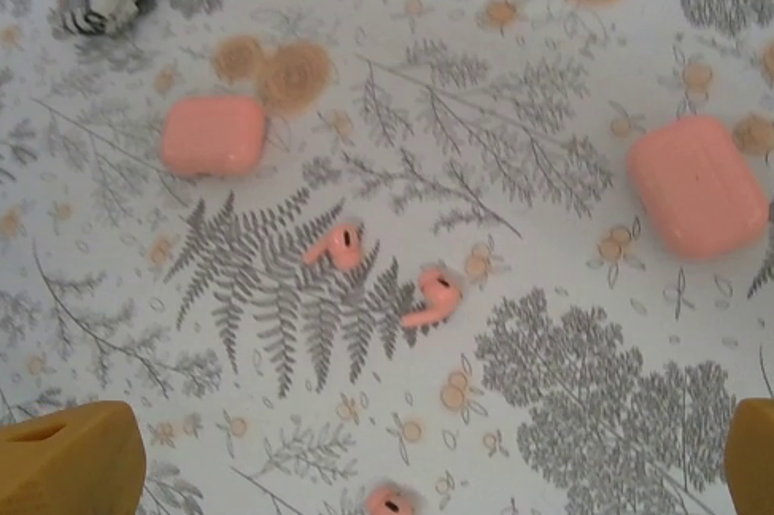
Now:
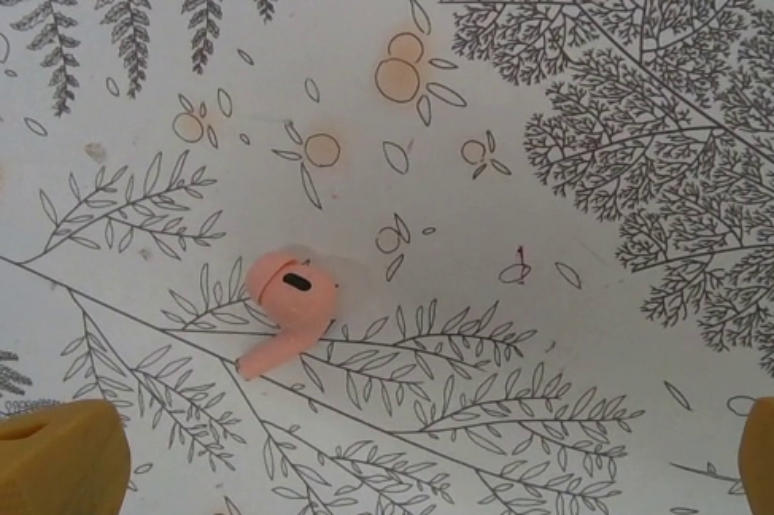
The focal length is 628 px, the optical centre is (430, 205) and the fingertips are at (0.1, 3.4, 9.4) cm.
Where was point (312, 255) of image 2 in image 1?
[401, 490]
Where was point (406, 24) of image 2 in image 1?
[458, 368]
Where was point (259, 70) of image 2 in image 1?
[383, 385]
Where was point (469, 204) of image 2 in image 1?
[486, 470]
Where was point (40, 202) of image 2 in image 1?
[264, 444]
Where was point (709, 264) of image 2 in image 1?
out of view
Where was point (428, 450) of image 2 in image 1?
out of view
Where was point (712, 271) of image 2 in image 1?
out of view
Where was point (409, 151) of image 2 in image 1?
[456, 437]
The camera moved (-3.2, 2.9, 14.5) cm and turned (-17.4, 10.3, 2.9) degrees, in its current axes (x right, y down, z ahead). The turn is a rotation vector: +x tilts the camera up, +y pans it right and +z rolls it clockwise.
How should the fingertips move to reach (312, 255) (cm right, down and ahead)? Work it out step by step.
Match in image 1: (401, 490)
Lens distortion: small, but the point shifts too little to triangulate reliably
Depth ≈ 15.0 cm
Right of the camera = (x - centre x) × depth / focal length = (312 - 430) × 15.0 / 628 = -2.8 cm
Down from the camera = (y - centre y) × depth / focal length = (255 - 205) × 15.0 / 628 = 1.2 cm
Offset = (right, down, depth) - fingertips = (-2.8, 1.2, 15.0) - (0.1, 3.4, 9.4) = (-2.9, -2.2, 5.6) cm
Is that point where the fingertips would close? no
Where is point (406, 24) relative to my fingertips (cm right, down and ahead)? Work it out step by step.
Match in image 1: (458, 368)
Lens distortion: small
With the camera's turn undone = (458, 368) rotated by (17.4, -10.3, -2.9) degrees = (348, 175)
Shift in y = 175 - 24 = 151 px
Pixels from centre = 175 - 205 = -30 px
Depth = (focal length × move down - pixels from centre × move ahead) / shift = (628 × 2.9 - (-30) × 14.5) / 151 = (1821.2 - (-435)) / 151 = 2256.2 / 151 = 14.9 cm
Right of the camera = (x - centre x) × depth / focal length = (406 - 430) × 14.9 / 628 = -0.6 cm
Down from the camera = (y - centre y) × depth / focal length = (24 - 205) × 14.9 / 628 = -4.3 cm
Offset = (right, down, depth) - fingertips = (-0.6, -4.3, 14.9) - (0.1, 3.4, 9.4) = (-0.7, -7.7, 5.5) cm
Is that point where the fingertips would close? no
